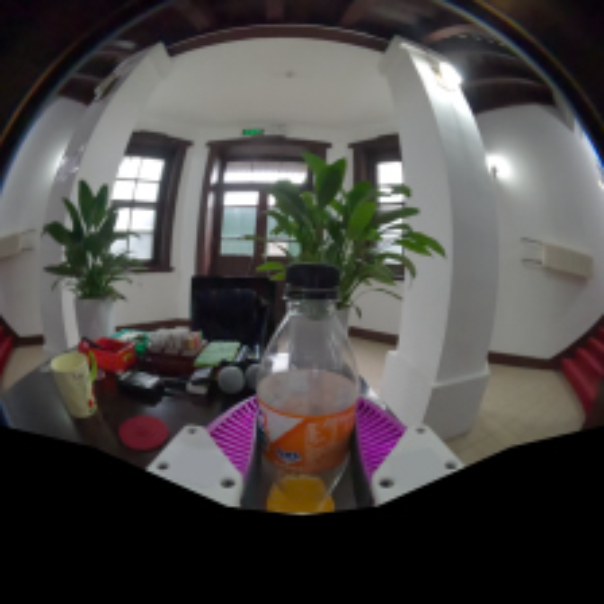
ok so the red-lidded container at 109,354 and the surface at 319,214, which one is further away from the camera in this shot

the surface at 319,214

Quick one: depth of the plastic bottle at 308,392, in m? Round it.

0.09 m

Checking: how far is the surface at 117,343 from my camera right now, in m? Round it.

0.46 m

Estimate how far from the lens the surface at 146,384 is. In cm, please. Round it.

36 cm

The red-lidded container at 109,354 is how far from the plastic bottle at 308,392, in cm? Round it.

55 cm

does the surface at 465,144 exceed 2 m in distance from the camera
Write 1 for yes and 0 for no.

0

